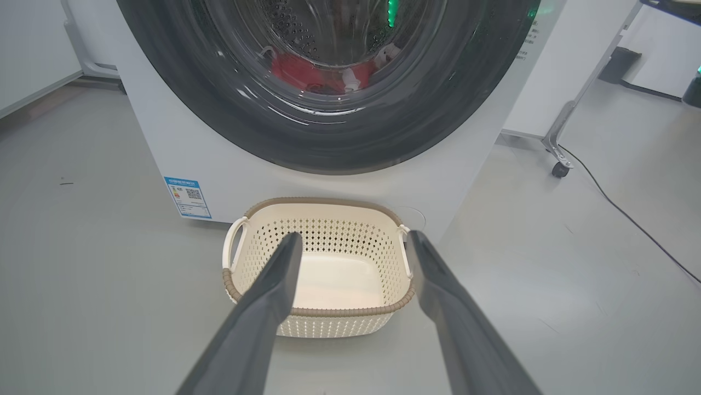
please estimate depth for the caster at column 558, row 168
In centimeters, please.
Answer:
roughly 97.7 cm
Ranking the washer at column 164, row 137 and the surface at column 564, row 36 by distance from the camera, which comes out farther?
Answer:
the surface at column 564, row 36
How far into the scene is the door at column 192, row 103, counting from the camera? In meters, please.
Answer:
roughly 0.353 m
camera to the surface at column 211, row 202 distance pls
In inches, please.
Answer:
roughly 20.6 in
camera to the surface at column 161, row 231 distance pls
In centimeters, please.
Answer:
roughly 56.7 cm
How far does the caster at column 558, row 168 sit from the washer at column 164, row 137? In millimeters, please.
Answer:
roughly 1209 mm
